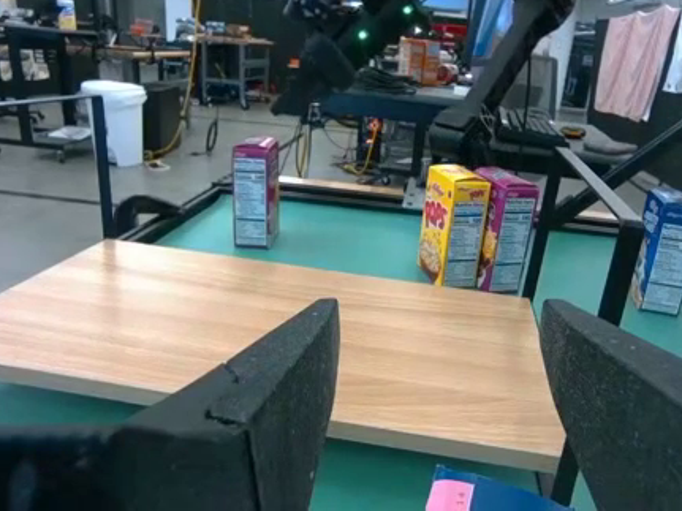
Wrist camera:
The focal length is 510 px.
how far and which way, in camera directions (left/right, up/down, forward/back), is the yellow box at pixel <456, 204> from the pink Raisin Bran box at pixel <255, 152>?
0.21 metres to the right, 0.06 metres down, 0.06 metres back.

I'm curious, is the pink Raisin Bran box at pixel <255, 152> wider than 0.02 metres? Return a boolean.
True

